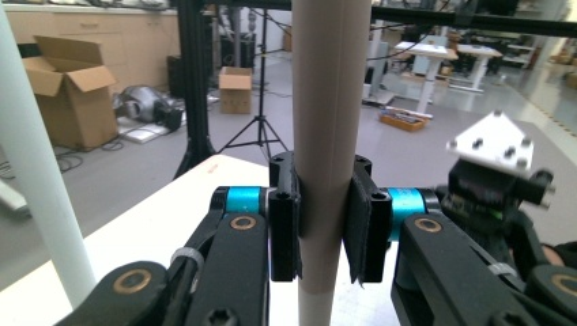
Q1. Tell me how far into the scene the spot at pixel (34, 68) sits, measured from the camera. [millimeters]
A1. 1825 millimeters

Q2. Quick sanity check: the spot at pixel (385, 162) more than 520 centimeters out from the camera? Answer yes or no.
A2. No

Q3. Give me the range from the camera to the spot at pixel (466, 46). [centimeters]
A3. 417.2 centimeters

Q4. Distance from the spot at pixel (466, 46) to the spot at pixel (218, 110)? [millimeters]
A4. 3674 millimeters

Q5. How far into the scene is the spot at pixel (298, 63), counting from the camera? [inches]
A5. 2.9 inches

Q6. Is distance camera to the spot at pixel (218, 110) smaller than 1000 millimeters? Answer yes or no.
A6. No

